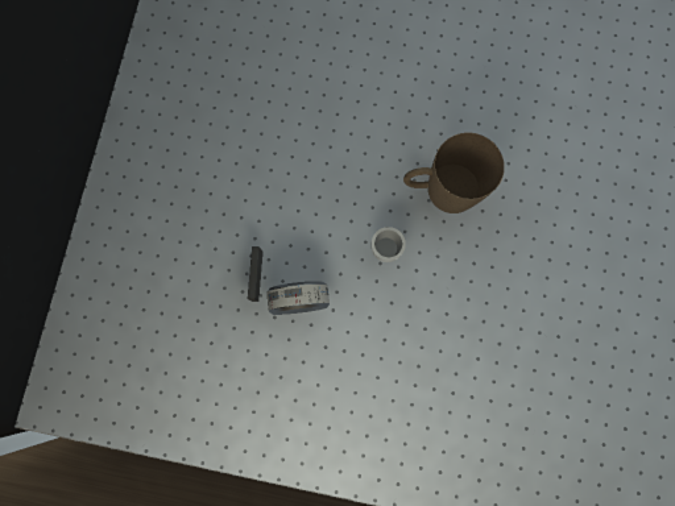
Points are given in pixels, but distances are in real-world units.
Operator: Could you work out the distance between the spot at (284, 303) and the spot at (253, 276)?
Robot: 8 cm
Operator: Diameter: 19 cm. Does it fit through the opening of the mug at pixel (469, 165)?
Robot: Nope
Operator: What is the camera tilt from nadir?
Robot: 10 deg
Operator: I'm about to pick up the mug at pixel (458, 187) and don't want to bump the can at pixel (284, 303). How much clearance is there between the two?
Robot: 18 cm
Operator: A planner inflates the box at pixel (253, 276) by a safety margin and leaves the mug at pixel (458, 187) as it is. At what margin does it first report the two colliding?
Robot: 23 cm
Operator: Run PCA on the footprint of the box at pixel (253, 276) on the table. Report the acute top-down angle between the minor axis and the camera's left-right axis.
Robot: 6 deg
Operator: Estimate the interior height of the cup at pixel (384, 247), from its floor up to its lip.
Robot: 4 cm
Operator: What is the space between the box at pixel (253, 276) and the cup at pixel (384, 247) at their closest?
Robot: 16 cm
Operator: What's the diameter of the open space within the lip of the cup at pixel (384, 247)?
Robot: 4 cm
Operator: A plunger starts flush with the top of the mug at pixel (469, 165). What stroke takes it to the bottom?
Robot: 10 cm
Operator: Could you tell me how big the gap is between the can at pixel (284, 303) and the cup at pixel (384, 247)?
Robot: 8 cm
